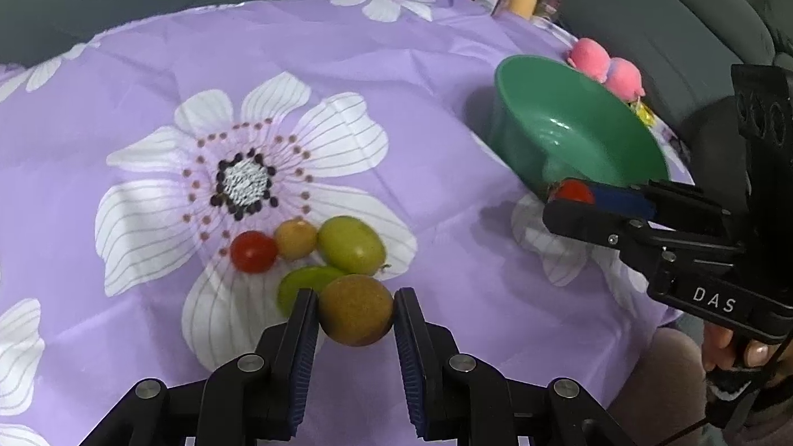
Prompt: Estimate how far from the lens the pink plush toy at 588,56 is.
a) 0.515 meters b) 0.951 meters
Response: a)

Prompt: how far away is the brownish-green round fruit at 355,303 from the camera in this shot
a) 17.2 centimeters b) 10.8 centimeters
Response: b)

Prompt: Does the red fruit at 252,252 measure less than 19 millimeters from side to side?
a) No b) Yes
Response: a)

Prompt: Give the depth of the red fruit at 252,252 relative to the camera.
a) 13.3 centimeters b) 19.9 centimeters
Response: b)

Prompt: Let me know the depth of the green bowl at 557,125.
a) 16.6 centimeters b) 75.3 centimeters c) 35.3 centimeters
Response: c)

